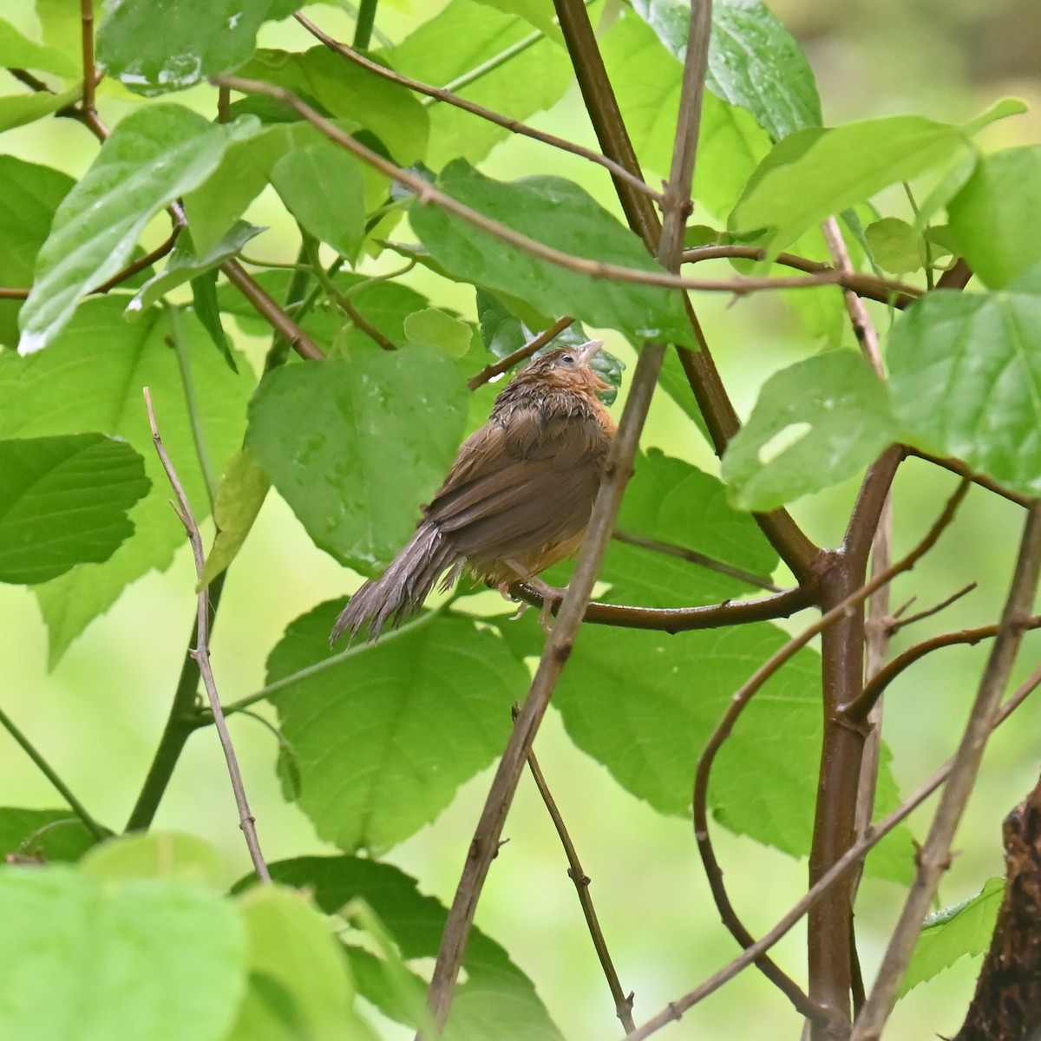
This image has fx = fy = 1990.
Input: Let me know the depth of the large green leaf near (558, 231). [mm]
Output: Maybe 624 mm.
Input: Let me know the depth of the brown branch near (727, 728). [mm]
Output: Maybe 627 mm.
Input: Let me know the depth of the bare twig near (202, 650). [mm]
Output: Maybe 729 mm.
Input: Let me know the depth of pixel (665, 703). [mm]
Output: Maybe 879 mm.
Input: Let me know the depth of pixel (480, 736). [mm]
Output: Maybe 882 mm.
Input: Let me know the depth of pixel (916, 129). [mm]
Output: Maybe 554 mm.
